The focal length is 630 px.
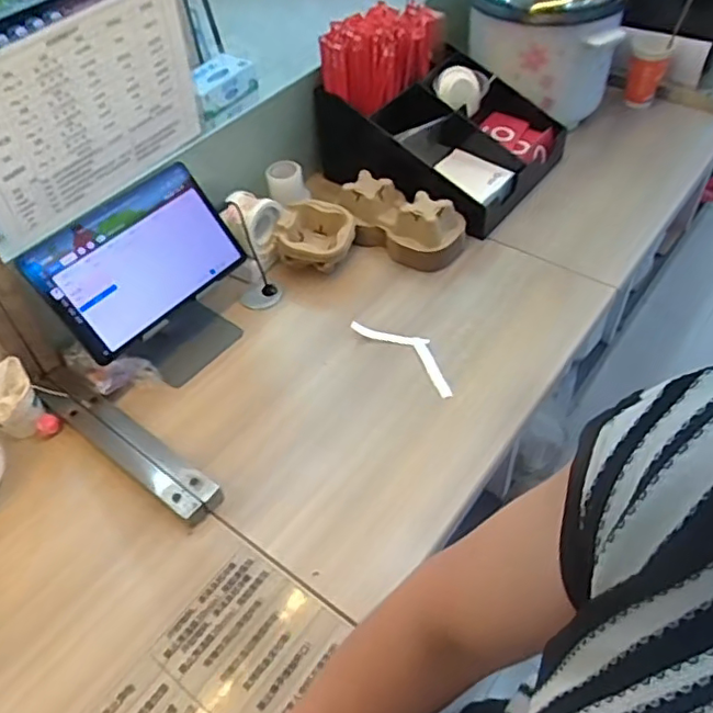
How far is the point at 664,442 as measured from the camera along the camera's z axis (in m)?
0.258

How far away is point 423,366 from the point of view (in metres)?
0.851

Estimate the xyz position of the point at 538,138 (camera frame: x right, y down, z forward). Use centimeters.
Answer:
(31.8, -38.1, 110.7)

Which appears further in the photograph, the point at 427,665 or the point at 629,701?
the point at 427,665

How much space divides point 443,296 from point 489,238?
0.156 m

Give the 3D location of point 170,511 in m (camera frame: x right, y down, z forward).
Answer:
(-0.212, 0.177, 0.722)

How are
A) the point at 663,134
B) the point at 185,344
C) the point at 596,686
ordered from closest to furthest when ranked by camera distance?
the point at 596,686
the point at 185,344
the point at 663,134

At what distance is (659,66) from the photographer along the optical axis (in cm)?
117.8

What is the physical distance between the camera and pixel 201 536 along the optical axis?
0.708 m

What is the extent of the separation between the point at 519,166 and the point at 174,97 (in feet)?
1.839

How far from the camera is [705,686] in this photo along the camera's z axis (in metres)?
0.230

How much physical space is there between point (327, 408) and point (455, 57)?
68.9 cm

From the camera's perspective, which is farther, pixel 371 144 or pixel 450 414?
pixel 371 144

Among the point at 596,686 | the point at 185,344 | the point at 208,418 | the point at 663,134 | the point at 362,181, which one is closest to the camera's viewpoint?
the point at 596,686

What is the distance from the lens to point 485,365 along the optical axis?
854mm

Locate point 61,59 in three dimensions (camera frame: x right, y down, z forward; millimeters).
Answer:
(-307, -309, 659)

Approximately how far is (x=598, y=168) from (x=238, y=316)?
70.0 centimetres

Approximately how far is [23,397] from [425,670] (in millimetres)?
607

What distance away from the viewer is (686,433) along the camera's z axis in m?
0.252

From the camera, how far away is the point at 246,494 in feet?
2.430

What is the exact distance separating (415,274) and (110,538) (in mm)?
548

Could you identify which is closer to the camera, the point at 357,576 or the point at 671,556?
the point at 671,556

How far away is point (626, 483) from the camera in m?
0.269
